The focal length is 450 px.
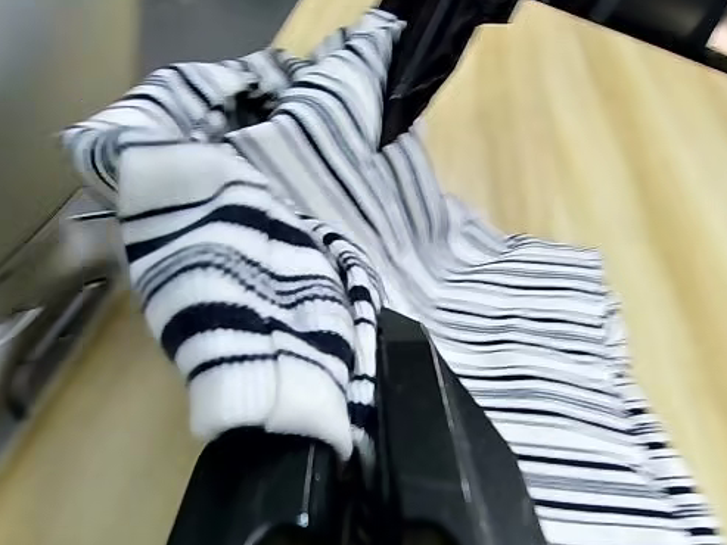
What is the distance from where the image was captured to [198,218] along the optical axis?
0.213 feet

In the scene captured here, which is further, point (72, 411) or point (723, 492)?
point (723, 492)

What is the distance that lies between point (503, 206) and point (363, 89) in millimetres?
186

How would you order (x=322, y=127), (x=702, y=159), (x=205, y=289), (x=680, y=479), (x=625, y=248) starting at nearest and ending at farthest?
(x=205, y=289) → (x=322, y=127) → (x=680, y=479) → (x=625, y=248) → (x=702, y=159)

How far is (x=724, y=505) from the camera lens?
0.20 meters

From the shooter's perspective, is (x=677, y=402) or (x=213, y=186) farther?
(x=677, y=402)

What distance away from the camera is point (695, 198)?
15.24 inches

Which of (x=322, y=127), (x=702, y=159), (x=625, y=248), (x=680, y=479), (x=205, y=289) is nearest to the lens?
(x=205, y=289)

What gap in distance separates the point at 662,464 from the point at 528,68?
41.3 cm

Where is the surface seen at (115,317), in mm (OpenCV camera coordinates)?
(-103, 19, 186)

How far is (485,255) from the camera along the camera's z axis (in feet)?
0.83

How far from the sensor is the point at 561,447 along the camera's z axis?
18.7cm

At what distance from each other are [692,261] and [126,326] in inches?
14.37

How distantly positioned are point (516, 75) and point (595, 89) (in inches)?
3.79

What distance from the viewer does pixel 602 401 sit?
0.21m

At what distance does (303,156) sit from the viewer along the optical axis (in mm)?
140

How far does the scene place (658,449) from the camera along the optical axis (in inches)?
7.88

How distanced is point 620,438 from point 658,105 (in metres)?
0.45

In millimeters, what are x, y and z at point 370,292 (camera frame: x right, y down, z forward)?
(1, 4, 78)

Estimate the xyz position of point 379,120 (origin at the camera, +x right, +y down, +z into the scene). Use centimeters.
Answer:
(0.6, -5.5, 16.3)

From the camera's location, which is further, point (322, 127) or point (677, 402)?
point (677, 402)

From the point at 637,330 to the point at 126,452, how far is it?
0.27 m

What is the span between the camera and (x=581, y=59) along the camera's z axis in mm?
531
